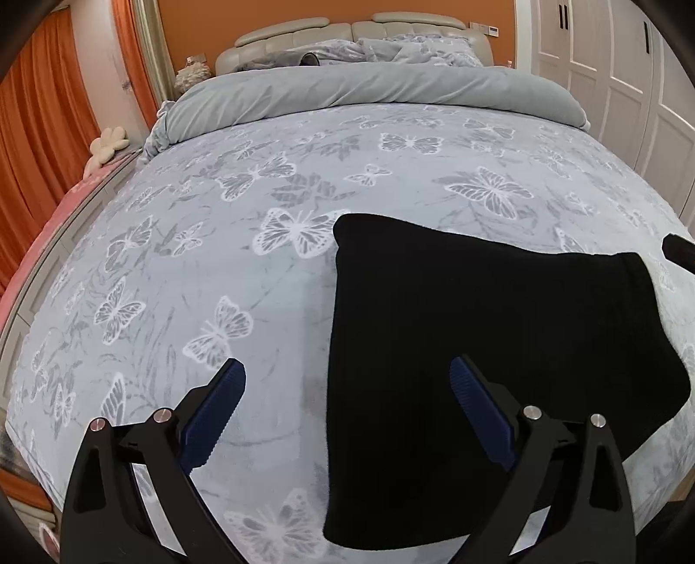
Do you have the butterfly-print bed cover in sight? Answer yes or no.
Yes
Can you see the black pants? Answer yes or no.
Yes
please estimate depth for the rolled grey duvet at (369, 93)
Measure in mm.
691 mm
